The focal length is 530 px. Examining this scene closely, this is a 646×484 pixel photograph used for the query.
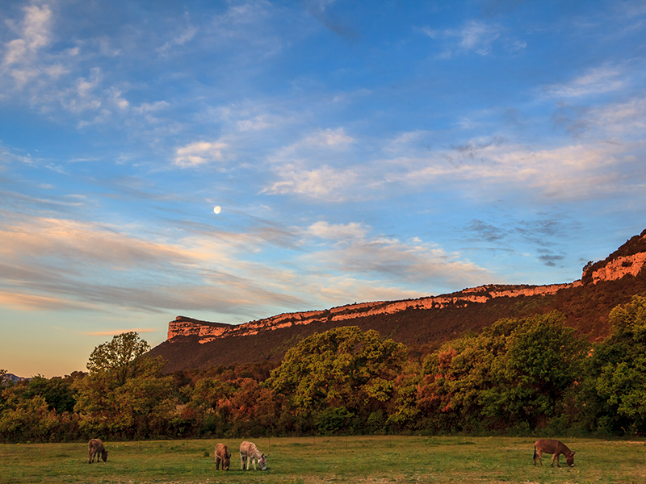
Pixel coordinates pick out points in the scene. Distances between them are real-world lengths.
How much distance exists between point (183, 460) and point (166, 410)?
25434mm

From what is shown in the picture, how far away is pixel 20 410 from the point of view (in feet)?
170

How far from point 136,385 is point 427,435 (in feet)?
95.7

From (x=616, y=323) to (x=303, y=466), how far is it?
103 ft

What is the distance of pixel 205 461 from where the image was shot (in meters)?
28.6

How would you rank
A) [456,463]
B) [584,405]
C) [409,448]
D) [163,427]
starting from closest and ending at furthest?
1. [456,463]
2. [409,448]
3. [584,405]
4. [163,427]

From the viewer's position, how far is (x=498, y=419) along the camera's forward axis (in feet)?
169

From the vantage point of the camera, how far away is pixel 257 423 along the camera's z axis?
5648cm

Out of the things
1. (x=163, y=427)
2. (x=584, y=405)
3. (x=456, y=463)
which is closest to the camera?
(x=456, y=463)

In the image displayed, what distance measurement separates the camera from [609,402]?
40.0m

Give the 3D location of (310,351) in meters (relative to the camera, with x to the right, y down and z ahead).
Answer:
(-1.48, 13.11, 63.07)

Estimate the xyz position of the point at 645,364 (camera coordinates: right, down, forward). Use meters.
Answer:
(24.94, 9.47, 40.26)

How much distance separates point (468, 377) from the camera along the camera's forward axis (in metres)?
52.2

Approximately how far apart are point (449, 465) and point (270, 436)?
1344 inches

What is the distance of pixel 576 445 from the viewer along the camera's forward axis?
1386 inches

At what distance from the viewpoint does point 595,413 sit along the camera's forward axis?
1720 inches

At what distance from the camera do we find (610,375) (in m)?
41.0

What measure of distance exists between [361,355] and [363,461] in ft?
111

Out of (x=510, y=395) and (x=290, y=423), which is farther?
(x=290, y=423)

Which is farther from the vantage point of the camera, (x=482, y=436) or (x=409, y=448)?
(x=482, y=436)

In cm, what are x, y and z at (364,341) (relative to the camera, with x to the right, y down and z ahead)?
(486, 1163, 6126)

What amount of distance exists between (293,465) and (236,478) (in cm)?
620

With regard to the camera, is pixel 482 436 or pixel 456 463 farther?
pixel 482 436
